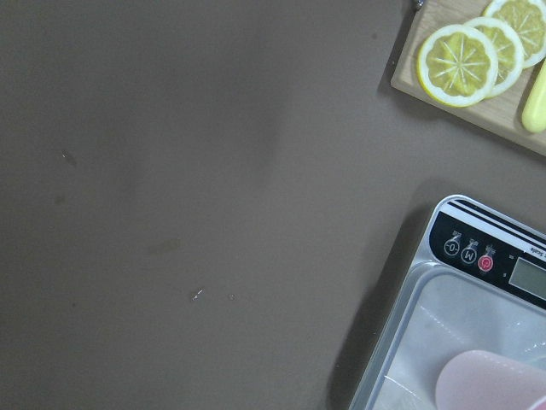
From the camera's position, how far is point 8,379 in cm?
27.2

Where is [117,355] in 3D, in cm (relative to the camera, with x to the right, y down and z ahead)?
(-11.1, 10.5, 28.1)

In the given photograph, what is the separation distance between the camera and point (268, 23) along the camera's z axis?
0.957 ft

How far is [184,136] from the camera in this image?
11.23 inches

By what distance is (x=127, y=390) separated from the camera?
0.926ft

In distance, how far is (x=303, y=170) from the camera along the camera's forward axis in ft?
0.972

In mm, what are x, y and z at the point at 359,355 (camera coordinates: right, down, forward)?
(66, 113, 304)

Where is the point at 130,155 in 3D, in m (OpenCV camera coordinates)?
(-0.101, -0.036, 0.281)

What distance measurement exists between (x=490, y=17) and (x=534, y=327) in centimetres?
22.6

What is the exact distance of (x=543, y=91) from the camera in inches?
11.58

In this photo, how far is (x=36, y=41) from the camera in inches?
10.71

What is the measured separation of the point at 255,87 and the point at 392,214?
141 mm

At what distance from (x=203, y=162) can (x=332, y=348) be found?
169 mm

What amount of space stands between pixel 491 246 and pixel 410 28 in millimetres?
174

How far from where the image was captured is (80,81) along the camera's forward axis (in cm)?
27.6

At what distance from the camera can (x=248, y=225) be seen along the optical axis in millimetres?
292

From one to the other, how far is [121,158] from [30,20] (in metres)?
0.112

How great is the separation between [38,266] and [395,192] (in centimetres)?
26.3
